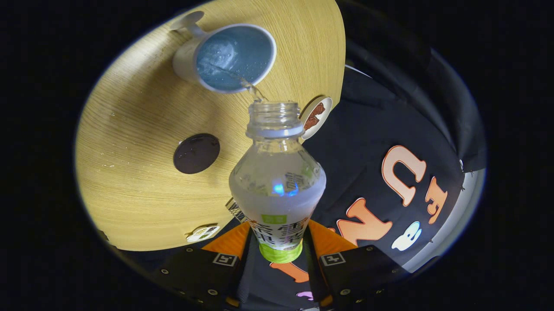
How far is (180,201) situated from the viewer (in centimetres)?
29.1

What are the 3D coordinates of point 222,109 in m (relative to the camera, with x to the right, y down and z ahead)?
(-0.097, -0.098, 0.207)

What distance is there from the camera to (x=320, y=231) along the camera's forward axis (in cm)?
10.9

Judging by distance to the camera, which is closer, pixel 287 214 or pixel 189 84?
pixel 287 214

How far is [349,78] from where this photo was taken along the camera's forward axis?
2.249 ft

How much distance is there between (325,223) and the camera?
20.97 inches

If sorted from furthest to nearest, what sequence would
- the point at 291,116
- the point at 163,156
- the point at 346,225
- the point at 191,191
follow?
the point at 346,225 → the point at 191,191 → the point at 163,156 → the point at 291,116

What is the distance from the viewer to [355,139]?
605mm

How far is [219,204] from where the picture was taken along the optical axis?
1.678 feet

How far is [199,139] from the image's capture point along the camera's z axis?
0.707 feet

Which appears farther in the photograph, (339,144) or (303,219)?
(339,144)

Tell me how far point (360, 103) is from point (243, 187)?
2.713 feet

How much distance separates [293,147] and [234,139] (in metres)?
0.246

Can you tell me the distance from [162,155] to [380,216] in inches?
30.42

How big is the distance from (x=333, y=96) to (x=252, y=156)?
1.937 feet

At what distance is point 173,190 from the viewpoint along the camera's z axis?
0.243 m

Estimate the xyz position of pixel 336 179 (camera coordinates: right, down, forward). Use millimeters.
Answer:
(238, 89, 578)
